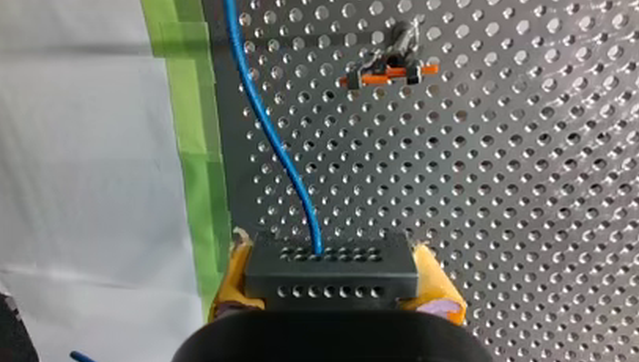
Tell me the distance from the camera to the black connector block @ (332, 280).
around 10.6 cm
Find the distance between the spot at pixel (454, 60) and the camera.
around 34.6 cm
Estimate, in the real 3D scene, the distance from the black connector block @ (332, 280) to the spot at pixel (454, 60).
around 28.0 cm
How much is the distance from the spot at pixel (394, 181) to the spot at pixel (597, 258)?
around 17.4 cm
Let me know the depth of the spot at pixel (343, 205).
around 40.9 cm
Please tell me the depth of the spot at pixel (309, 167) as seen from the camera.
around 40.6 cm
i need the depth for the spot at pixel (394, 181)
around 39.3 cm
